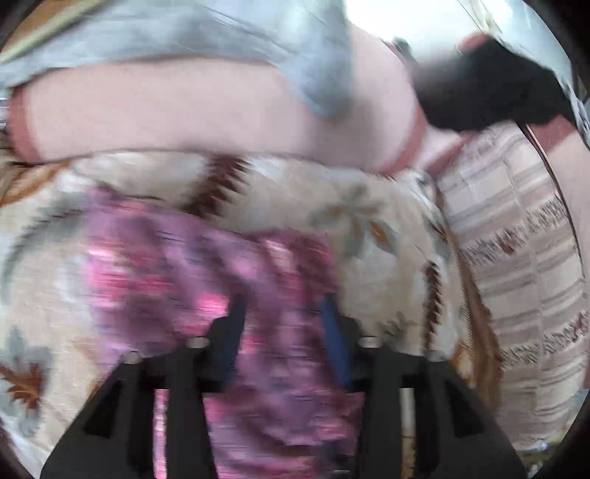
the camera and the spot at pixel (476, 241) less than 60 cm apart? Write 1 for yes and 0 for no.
1
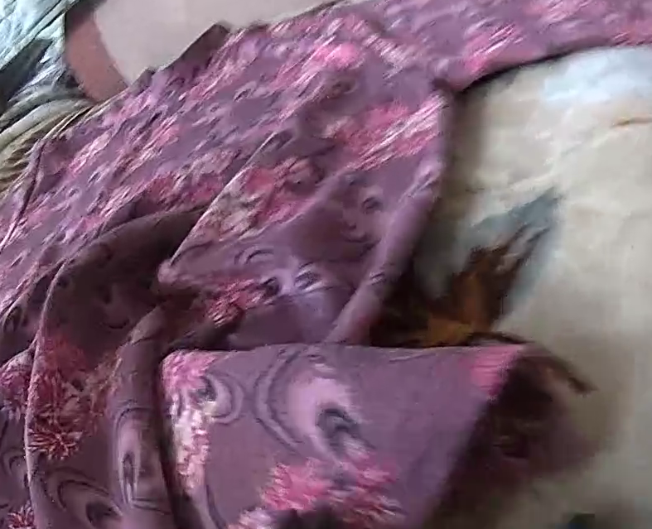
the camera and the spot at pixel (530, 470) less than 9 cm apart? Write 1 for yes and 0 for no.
0
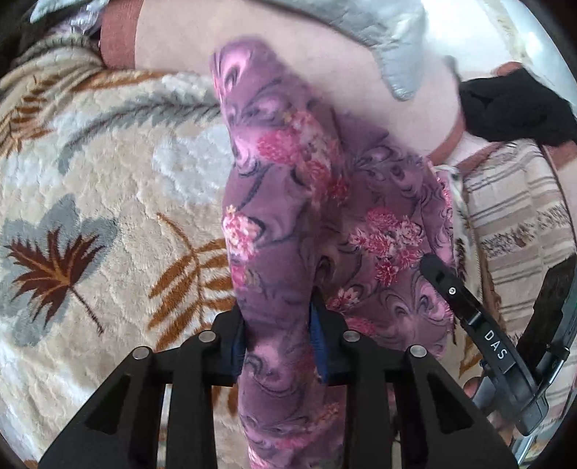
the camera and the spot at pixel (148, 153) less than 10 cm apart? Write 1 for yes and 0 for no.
0
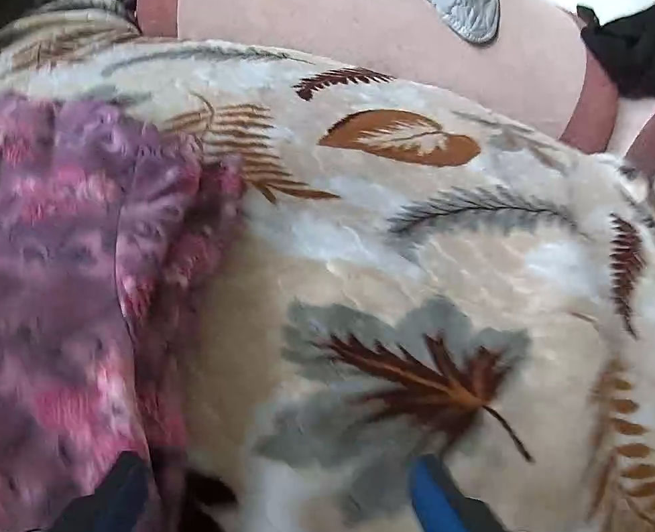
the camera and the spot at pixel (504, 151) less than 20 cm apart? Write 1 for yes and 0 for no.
0
